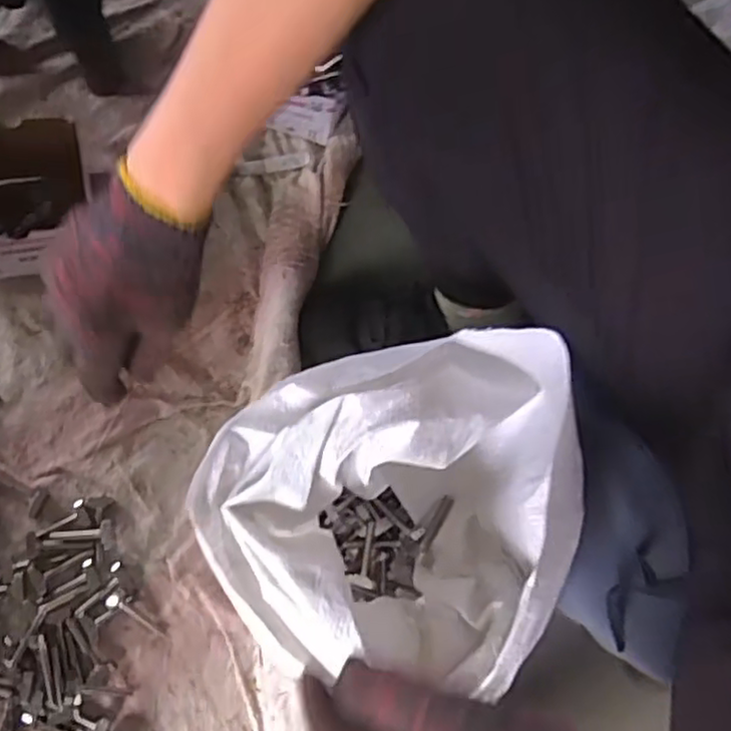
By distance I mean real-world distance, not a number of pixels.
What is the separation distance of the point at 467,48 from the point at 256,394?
1.205 feet

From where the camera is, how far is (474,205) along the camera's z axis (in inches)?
17.70

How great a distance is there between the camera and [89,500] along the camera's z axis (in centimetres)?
60.7

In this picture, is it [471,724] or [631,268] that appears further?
[631,268]

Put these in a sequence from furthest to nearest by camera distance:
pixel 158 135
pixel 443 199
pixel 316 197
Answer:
pixel 316 197
pixel 443 199
pixel 158 135

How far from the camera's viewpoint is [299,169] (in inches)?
29.61

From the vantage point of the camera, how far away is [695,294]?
1.590ft

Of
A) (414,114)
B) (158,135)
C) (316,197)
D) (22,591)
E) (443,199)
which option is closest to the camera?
(158,135)

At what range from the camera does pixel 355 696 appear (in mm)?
325

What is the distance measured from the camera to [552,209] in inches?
17.98

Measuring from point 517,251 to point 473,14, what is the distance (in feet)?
0.53

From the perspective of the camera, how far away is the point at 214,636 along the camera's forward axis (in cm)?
60.8

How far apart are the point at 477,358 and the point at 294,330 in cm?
22.4

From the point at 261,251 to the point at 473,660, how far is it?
17.79 inches

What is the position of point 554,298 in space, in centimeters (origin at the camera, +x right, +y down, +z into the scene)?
(12.0, -4.6, 49.3)

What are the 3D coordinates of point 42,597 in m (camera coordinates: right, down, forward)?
(-0.294, 0.211, 0.574)

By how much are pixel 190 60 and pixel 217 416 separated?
409mm

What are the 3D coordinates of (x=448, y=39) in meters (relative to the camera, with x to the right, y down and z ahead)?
(0.039, -0.168, 0.364)

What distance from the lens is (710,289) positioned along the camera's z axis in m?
0.48

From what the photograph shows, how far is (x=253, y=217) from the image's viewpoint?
0.74m

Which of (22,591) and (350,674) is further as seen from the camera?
(22,591)

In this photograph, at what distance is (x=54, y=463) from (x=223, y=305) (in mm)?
235

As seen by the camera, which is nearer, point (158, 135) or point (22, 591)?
point (158, 135)
